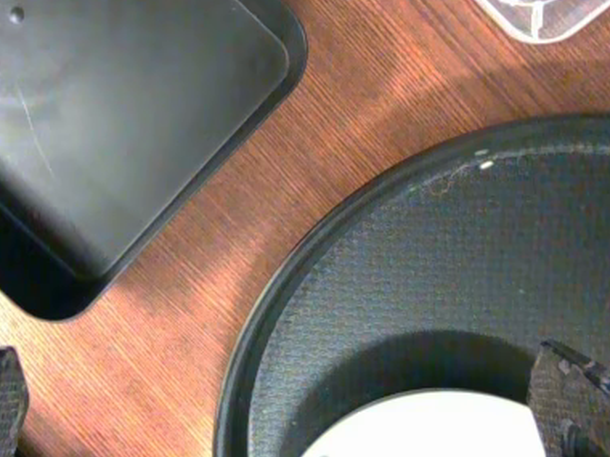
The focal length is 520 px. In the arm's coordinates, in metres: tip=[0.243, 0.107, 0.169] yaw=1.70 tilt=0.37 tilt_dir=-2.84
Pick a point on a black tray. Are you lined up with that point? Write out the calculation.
Black tray: at (589, 233)
Going straight down, the gripper lands at: (304, 223)
Error right in the image ≈ 0.145 m
Error up in the image ≈ -0.003 m
Image right, in the arm's axes = (cos(yaw), sin(yaw)) = (cos(1.70), sin(1.70)) = (-0.129, 0.992)
Image up, in the arm's axes = (-sin(yaw), cos(yaw)) = (-0.992, -0.129)
Move = error right × image right + error up × image up = 0.145 × (-0.129, 0.992) + (-0.003) × (-0.992, -0.129) = (-0.016, 0.144) m
Target = tip + move = (0.243, 0.107) + (-0.016, 0.144) = (0.227, 0.251) m
Length of the move = √((-0.016)² + 0.144²) = 0.145 m
Lined up (within 0.02 m)? 0.145 ≥ 0.02, so no
